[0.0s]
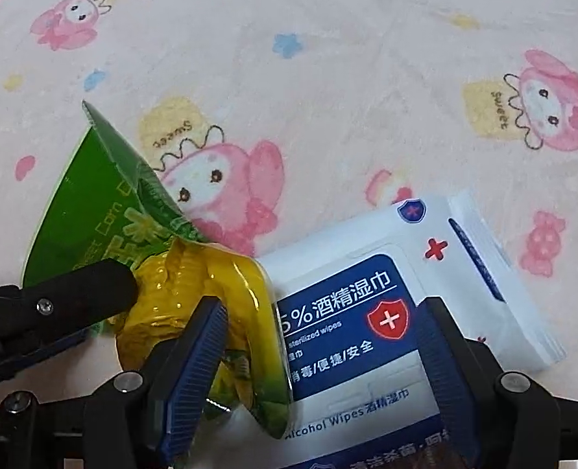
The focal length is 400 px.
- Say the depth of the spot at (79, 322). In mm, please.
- Approximately 111 millimeters
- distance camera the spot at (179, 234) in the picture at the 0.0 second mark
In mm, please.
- Approximately 145 millimeters
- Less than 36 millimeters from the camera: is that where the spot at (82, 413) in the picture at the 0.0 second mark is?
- No
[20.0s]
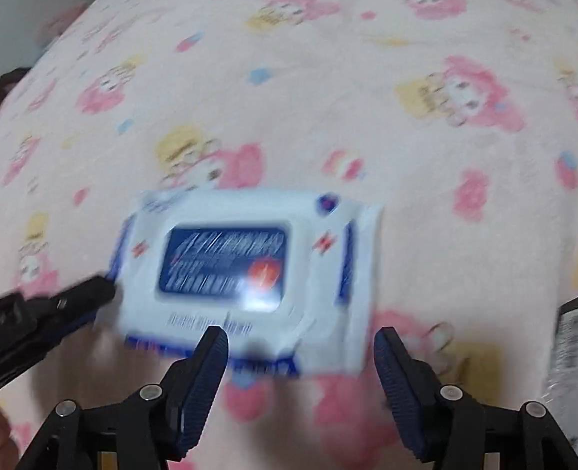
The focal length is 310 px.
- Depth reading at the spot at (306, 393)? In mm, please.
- Approximately 141 millimeters
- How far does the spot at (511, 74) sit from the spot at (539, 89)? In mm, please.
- Approximately 28 millimeters
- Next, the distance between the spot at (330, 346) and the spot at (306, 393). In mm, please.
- Approximately 27 millimeters
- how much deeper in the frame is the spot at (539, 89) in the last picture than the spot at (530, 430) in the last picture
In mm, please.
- Approximately 123 millimeters
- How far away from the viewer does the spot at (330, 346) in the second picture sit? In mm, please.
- Approximately 144 millimeters
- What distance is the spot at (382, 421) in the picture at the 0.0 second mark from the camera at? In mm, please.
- Approximately 128 millimeters
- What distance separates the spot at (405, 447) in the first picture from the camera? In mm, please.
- Approximately 124 millimeters
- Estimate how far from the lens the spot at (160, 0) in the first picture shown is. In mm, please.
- Approximately 256 millimeters
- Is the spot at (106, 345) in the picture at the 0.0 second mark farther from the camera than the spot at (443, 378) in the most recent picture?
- Yes
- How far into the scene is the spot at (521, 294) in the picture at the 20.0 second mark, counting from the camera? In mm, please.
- Approximately 130 millimeters
